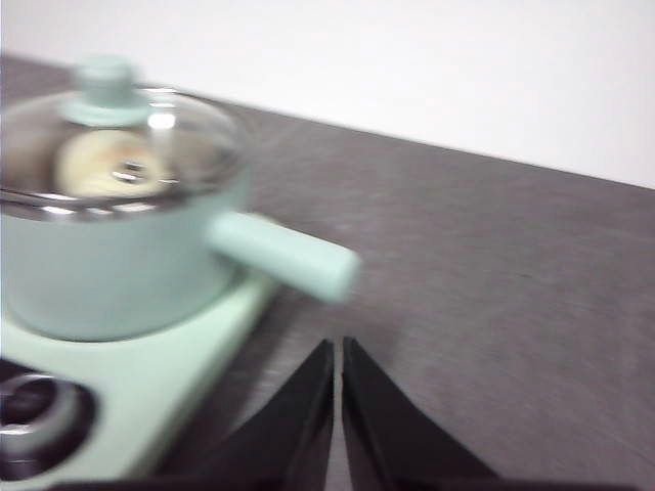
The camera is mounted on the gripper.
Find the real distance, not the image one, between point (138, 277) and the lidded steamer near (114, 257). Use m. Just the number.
0.018
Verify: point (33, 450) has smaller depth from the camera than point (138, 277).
yep
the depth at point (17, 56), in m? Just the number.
0.826
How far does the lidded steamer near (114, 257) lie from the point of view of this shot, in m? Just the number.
0.230
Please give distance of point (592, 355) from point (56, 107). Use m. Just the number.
0.432
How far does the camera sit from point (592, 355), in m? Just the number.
0.371
